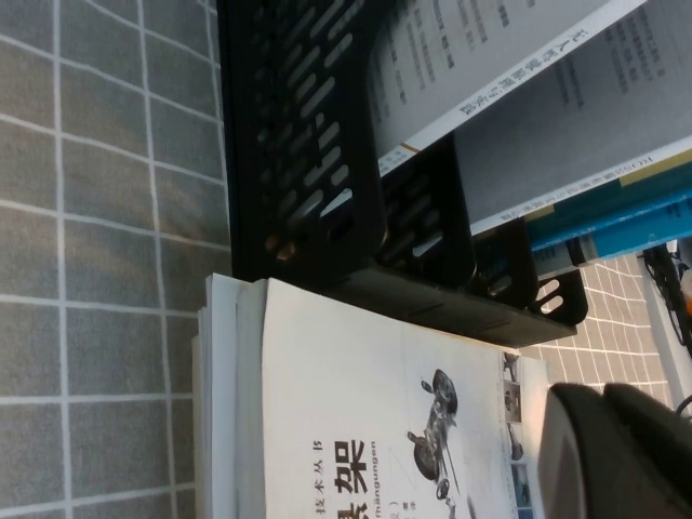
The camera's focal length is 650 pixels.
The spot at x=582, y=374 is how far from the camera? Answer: About 733 mm.
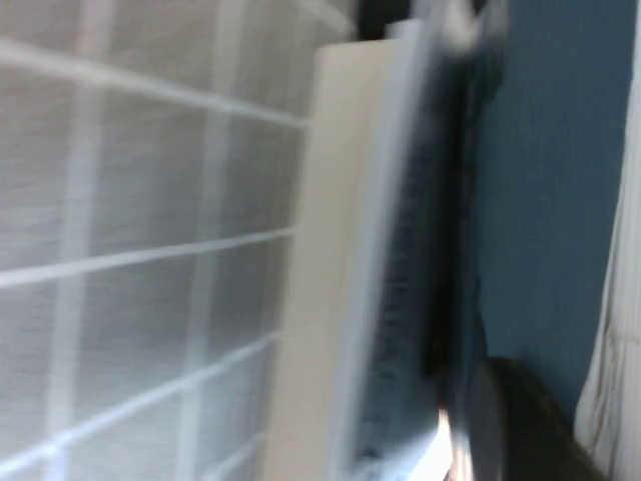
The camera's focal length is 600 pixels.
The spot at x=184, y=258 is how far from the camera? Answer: About 178 mm.
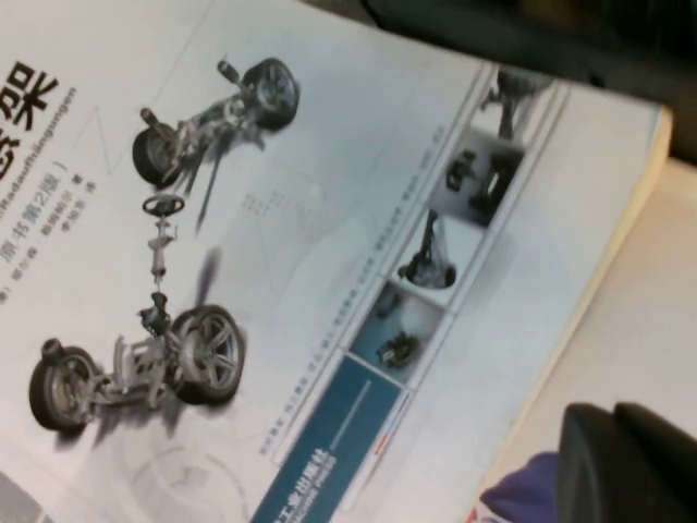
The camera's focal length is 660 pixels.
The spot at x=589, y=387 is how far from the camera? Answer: About 196 mm.
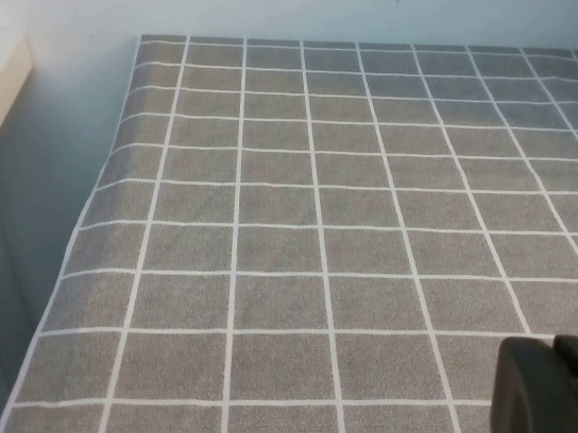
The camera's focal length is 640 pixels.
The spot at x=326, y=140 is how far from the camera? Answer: About 454 mm.
